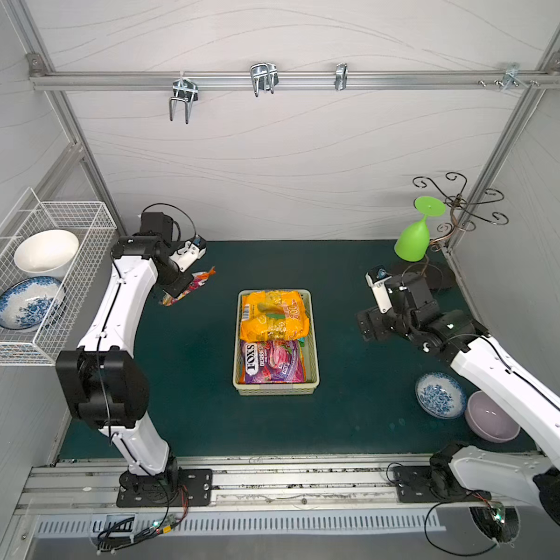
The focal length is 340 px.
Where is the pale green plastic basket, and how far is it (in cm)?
(306, 388), 85.4 cm
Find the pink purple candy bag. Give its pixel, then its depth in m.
(262, 361), 0.868 m
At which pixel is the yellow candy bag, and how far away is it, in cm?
(282, 316), 91.5 cm
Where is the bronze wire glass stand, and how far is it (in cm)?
(465, 215), 116.8 cm
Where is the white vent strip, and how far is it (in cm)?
(89, 524), 70.9 cm
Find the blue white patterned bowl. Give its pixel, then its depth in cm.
(439, 395), 87.9 cm
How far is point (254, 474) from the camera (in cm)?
77.3
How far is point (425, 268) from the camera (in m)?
1.104
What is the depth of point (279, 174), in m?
1.091
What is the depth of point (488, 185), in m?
1.070
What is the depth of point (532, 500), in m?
0.489
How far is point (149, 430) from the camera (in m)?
0.591
